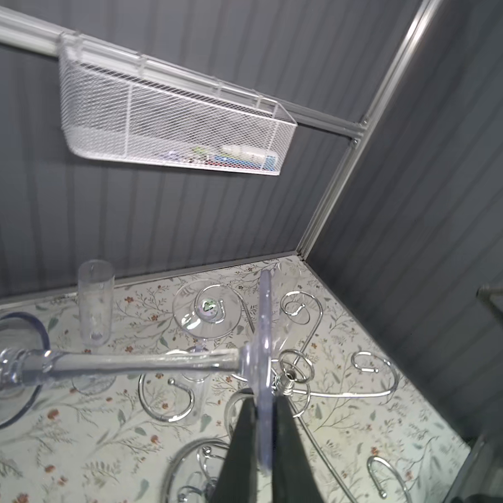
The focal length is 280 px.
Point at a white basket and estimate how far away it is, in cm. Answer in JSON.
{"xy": [133, 117], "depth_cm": 40.7}
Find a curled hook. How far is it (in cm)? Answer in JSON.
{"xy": [373, 460], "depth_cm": 58.8}
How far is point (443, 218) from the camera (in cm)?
74.5
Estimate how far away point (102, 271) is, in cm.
40.5
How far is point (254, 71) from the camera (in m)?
0.585
